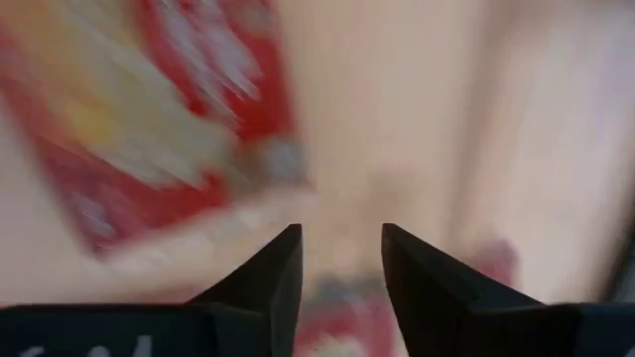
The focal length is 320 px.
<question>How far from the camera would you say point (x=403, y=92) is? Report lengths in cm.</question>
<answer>18.4</answer>
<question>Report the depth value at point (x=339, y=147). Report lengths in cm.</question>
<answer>17.8</answer>
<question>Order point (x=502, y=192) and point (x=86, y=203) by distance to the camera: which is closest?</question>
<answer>point (x=86, y=203)</answer>
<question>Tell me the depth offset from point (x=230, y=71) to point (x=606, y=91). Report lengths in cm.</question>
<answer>11.4</answer>
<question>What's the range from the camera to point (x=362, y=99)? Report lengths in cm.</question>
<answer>17.5</answer>
